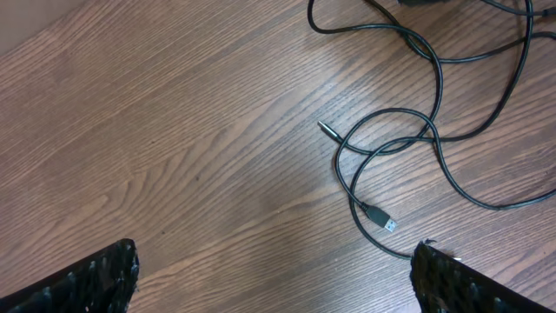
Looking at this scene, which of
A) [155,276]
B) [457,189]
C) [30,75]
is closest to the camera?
[457,189]

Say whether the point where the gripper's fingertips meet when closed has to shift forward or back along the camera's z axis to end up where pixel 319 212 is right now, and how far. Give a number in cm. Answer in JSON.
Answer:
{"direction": "forward", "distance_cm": 24.2}

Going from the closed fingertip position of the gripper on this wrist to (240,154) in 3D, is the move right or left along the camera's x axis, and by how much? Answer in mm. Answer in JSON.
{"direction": "left", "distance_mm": 47}

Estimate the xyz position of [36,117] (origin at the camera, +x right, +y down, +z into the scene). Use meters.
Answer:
(-0.346, -0.056, 0.398)

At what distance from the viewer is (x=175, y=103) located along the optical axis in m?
0.368

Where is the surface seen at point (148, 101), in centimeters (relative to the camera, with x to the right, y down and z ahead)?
(-17.3, -7.4, 37.4)

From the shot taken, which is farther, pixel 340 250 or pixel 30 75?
pixel 30 75

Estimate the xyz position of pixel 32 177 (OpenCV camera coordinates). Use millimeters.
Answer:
(-349, 29, 395)

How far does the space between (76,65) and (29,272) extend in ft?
0.973

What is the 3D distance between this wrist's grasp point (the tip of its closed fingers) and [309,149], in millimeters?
253

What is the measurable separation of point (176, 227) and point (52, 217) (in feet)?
0.609

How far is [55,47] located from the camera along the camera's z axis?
398 mm

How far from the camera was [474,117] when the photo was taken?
0.317m

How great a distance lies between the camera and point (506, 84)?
0.314 metres

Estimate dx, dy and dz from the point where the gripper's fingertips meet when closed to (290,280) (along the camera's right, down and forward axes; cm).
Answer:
(1.5, 11.5, 24.5)

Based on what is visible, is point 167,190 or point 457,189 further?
point 167,190

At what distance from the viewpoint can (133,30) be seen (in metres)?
0.381

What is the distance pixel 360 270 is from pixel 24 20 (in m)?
0.547

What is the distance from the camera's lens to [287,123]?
13.65 inches

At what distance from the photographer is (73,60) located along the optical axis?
15.47 inches

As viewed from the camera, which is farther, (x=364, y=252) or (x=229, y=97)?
(x=229, y=97)

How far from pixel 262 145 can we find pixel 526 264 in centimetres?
32.1

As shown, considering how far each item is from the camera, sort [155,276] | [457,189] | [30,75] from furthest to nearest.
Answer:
[30,75] > [155,276] > [457,189]

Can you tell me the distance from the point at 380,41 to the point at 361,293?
0.298 meters

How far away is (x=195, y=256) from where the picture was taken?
357mm

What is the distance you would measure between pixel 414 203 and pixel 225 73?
0.914ft

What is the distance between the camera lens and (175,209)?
14.31 inches
